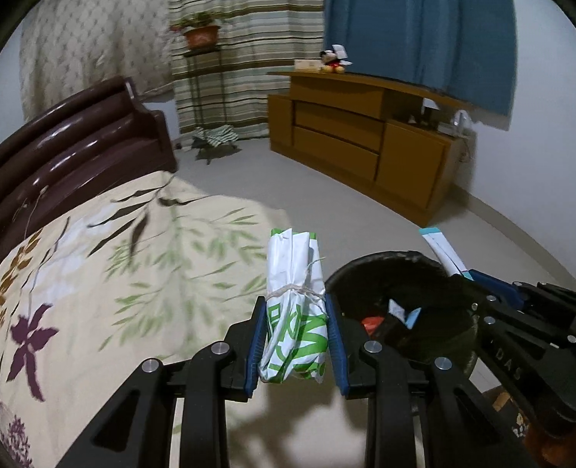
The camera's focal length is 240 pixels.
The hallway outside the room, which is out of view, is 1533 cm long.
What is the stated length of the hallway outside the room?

1533 cm

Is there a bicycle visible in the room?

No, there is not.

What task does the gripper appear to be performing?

It appears to be holding a tied packet near an open black container, possibly to drop it in.

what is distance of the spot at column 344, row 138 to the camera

Roughly 125.5 centimeters.

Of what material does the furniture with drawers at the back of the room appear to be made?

It appears to be made of wood.

